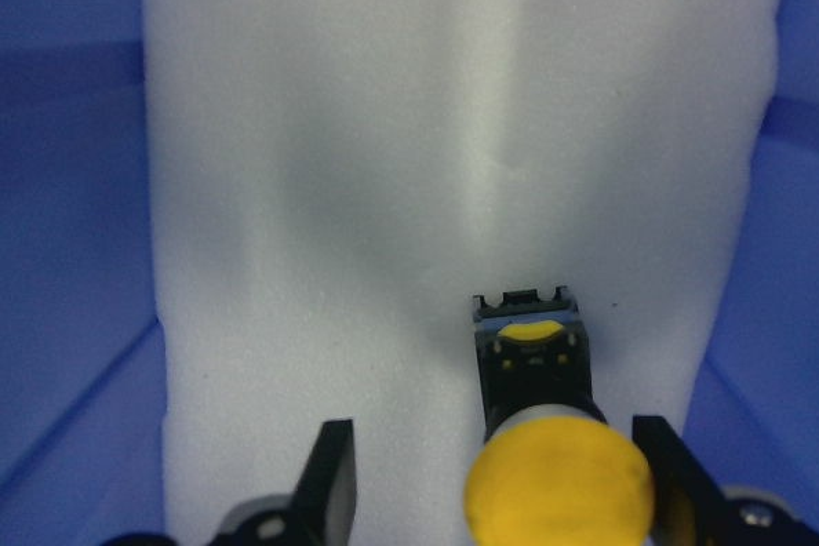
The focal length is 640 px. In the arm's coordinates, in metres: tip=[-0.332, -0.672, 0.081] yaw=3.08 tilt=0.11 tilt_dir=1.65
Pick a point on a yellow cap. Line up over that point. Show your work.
Yellow cap: pixel (556, 480)
Where the gripper would land: (491, 445)
Error right in the image ~ 0.010 m
Error up in the image ~ 0.012 m (measured parallel to the ground, though from here the point appears below the landing spot)
Image right, in the arm's axes = (cos(yaw), sin(yaw)) = (cos(3.08), sin(3.08)) = (-0.998, 0.062)
Image up, in the arm's axes = (-sin(yaw), cos(yaw)) = (-0.062, -0.998)
Move = error right * image right + error up * image up = 0.010 * (-0.998, 0.062) + 0.012 * (-0.062, -0.998) = (-0.011, -0.011) m
Goal = tip + move = (-0.332, -0.672) + (-0.011, -0.011) = (-0.343, -0.683) m
Length of the move = sqrt((-0.011)**2 + (-0.011)**2) = 0.016 m
Lined up before moving (within 0.02 m)? 0.016 < 0.02, so yes
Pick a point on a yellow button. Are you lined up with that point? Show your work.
Yellow button: pixel (541, 331)
Where the gripper would land: (491, 445)
Error right in the image ~ 0.013 m
Error up in the image ~ 0.027 m
Image right, in the arm's axes = (cos(yaw), sin(yaw)) = (cos(3.08), sin(3.08)) = (-0.998, 0.062)
Image up, in the arm's axes = (-sin(yaw), cos(yaw)) = (-0.062, -0.998)
Move = error right * image right + error up * image up = 0.013 * (-0.998, 0.062) + 0.027 * (-0.062, -0.998) = (-0.015, -0.026) m
Goal = tip + move = (-0.332, -0.672) + (-0.015, -0.026) = (-0.347, -0.698) m
Length of the move = sqrt((-0.015)**2 + (-0.026)**2) = 0.030 m
Lined up (within 0.02 m)? 0.030 >= 0.02, so no
